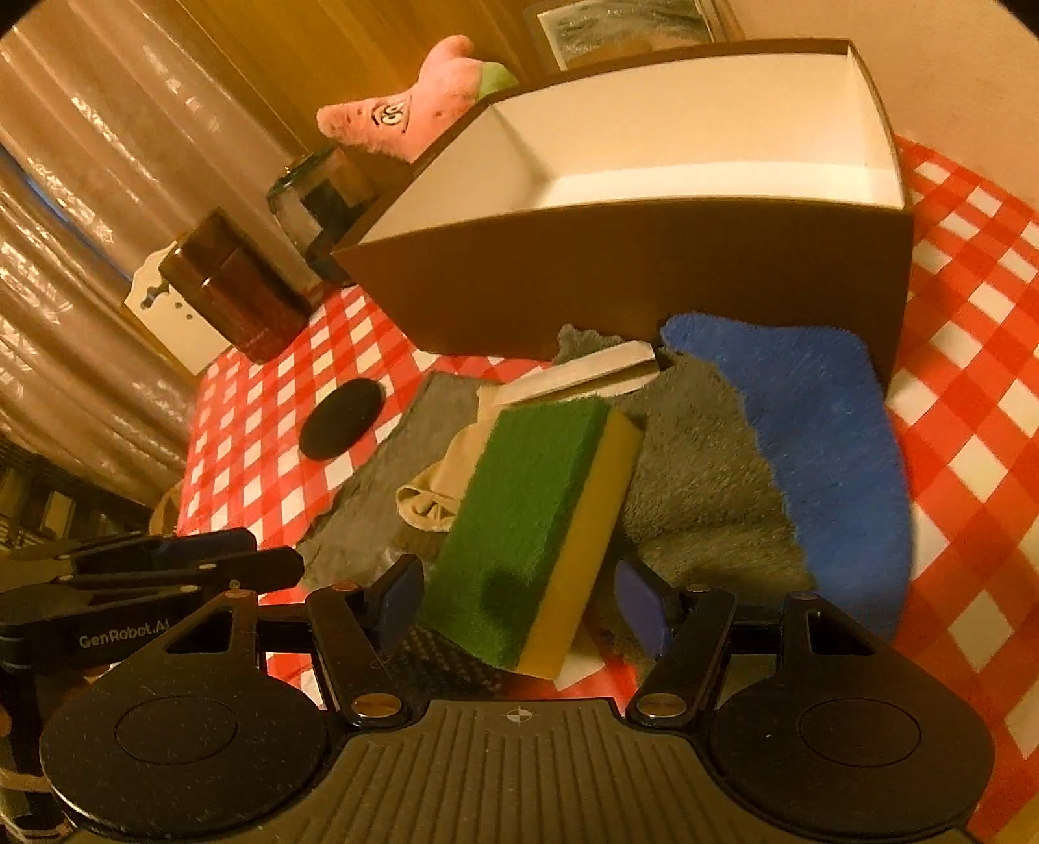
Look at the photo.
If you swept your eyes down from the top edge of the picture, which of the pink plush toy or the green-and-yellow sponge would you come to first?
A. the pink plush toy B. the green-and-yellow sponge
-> A
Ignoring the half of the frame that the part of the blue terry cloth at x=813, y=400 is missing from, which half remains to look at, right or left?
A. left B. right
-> B
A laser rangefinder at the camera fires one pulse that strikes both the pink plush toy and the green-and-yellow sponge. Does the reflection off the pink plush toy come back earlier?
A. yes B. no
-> B
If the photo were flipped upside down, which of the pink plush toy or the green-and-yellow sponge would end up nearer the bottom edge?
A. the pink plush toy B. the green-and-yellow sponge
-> A
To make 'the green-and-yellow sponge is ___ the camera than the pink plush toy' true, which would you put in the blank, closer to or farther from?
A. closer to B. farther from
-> A
